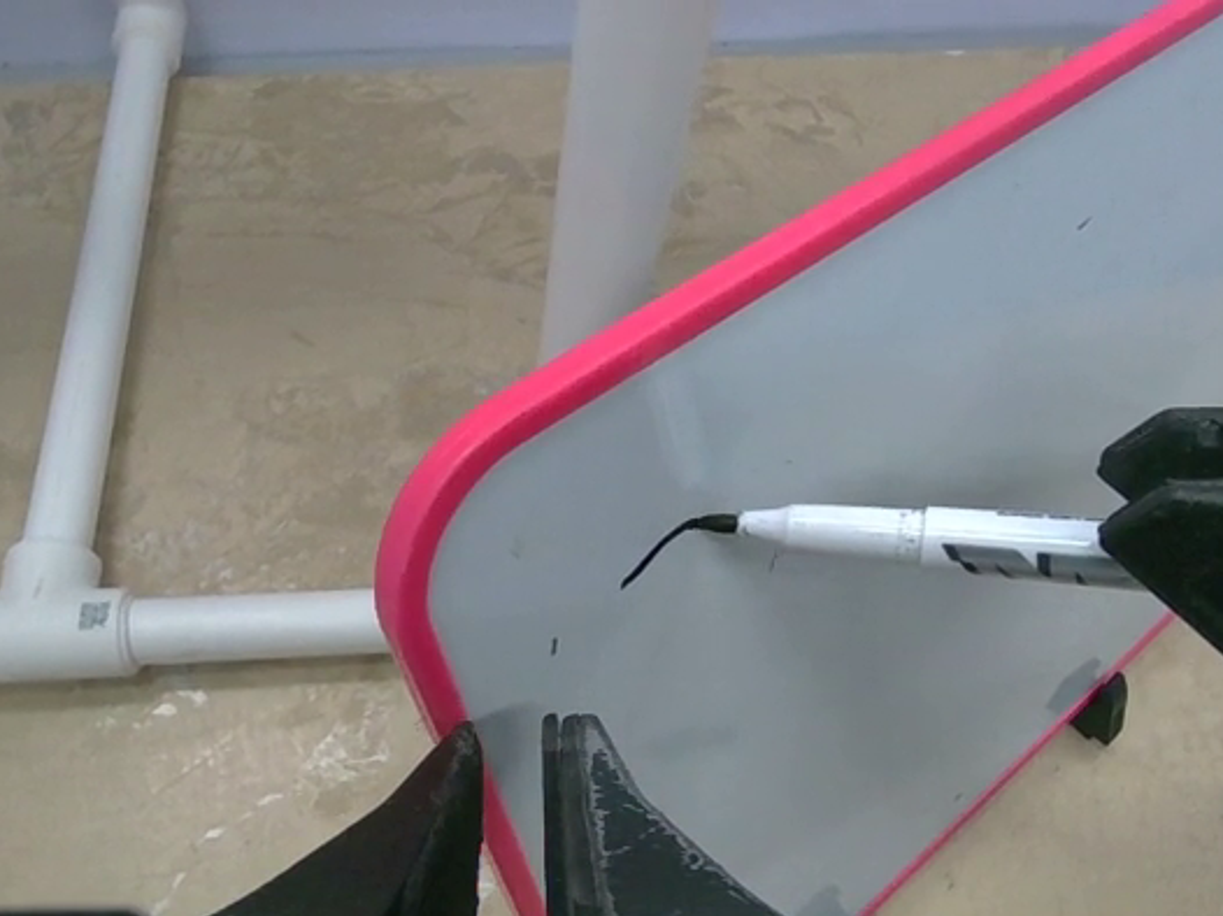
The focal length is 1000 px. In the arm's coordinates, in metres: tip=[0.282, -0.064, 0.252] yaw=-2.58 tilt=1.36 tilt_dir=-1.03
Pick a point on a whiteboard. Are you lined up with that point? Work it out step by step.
Whiteboard: pixel (1077, 268)
Spot straight below the gripper: (527, 744)
Error right in the picture ≈ 0.107 m
Error up in the picture ≈ 0.097 m
Picture right, in the arm's axes = (cos(yaw), sin(yaw)) = (cos(-2.58), sin(-2.58)) = (-0.846, -0.533)
Picture up, in the arm's axes = (-sin(yaw), cos(yaw)) = (0.533, -0.846)
Move = error right × picture right + error up × picture up = 0.107 × (-0.846, -0.533) + 0.097 × (0.533, -0.846) = (-0.039, -0.139) m
Target = tip + move = (0.282, -0.064) + (-0.039, -0.139) = (0.243, -0.203) m
Length of the move = √((-0.039)² + (-0.139)²) = 0.144 m
Lined up (within 0.02 m)? 0.144 ≥ 0.02, so no
